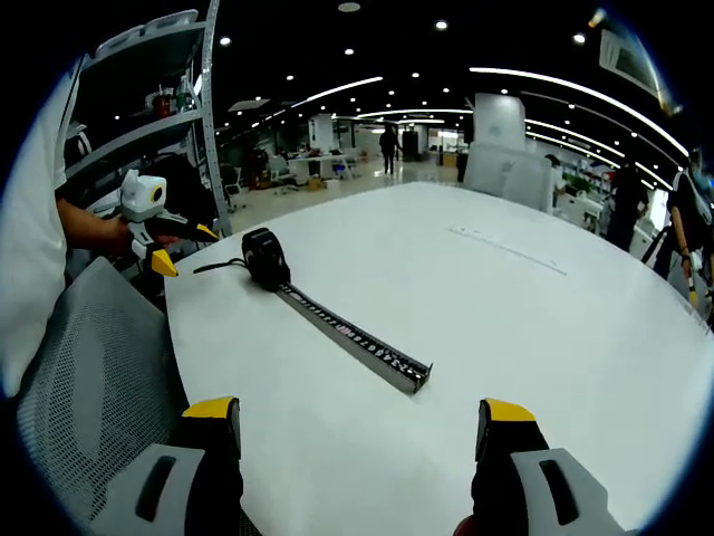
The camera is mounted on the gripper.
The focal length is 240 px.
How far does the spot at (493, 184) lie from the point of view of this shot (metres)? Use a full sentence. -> The spot at (493, 184) has a depth from the camera of 0.95 metres.
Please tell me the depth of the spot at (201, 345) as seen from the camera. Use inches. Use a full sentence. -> The spot at (201, 345) has a depth from the camera of 10 inches.
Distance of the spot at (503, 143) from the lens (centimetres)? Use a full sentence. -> The camera sees the spot at (503, 143) at a depth of 309 centimetres.
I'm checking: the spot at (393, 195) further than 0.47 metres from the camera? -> yep
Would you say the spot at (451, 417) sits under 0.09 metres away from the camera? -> nope
